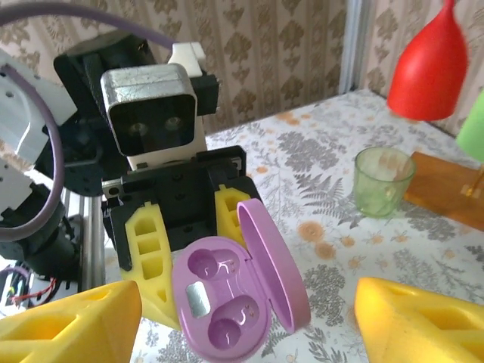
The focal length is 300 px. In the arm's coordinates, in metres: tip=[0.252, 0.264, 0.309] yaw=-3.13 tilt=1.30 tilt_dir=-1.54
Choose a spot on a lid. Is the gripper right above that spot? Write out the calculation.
Lid: at (274, 265)
Where the gripper would land: (257, 349)
Gap right in the image ≈ 0.009 m
Gap up in the image ≈ 0.013 m
Image right, in the arm's axes = (cos(yaw), sin(yaw)) = (cos(-3.13), sin(-3.13)) = (-1.000, -0.012)
Image up, in the arm's axes = (-sin(yaw), cos(yaw)) = (0.012, -1.000)
Move = gap right · image right + gap up · image up = 0.009 · (-1.000, -0.012) + 0.013 · (0.012, -1.000) = (-0.009, -0.013) m
Target = tip + move = (0.252, 0.264) + (-0.009, -0.013) = (0.243, 0.251) m
Length of the move = √((-0.009)² + (-0.013)²) = 0.016 m
Lined up (within 0.02 m)? 0.016 < 0.02, so yes
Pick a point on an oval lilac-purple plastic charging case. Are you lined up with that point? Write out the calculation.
Oval lilac-purple plastic charging case: at (228, 287)
Where the gripper would land: (257, 349)
Gap right in the image ≈ -0.013 m
Gap up in the image ≈ 0.024 m
Image right, in the arm's axes = (cos(yaw), sin(yaw)) = (cos(-3.13), sin(-3.13)) = (-1.000, -0.012)
Image up, in the arm's axes = (-sin(yaw), cos(yaw)) = (0.012, -1.000)
Move = gap right · image right + gap up · image up = -0.013 · (-1.000, -0.012) + 0.024 · (0.012, -1.000) = (0.013, -0.024) m
Target = tip + move = (0.252, 0.264) + (0.013, -0.024) = (0.265, 0.240) m
Length of the move = √(0.013² + (-0.024)²) = 0.027 m
Lined up (within 0.02 m)? 0.027 ≥ 0.02, so no
